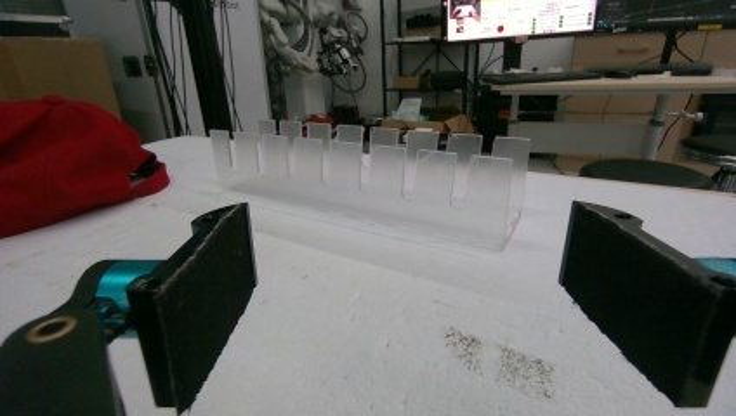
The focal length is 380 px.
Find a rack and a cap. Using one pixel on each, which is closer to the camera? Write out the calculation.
Rack: at (374, 177), depth ≈ 30.0 cm
Cap: at (70, 160), depth ≈ 33.9 cm
Depths: 30.0 < 33.9
Closer: rack
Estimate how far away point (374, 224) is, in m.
0.316
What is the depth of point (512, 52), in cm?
169.5
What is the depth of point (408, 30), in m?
3.219
